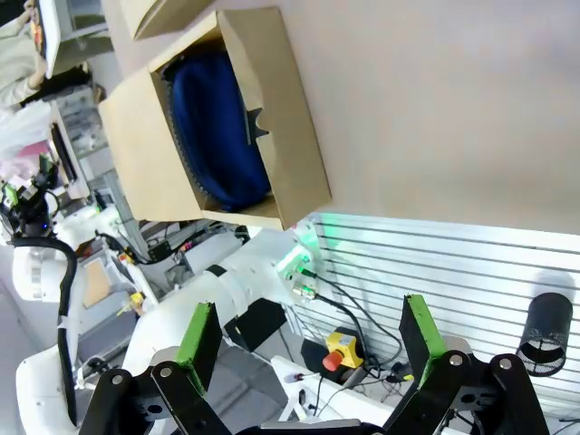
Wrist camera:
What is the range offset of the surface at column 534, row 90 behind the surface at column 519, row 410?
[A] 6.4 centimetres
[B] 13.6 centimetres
B
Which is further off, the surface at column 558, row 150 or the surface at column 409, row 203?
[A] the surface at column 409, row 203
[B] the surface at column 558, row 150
A
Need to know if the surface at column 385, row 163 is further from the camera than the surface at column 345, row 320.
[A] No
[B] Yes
A
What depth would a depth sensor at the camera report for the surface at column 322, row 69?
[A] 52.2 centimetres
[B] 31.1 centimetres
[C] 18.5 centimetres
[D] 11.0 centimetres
B
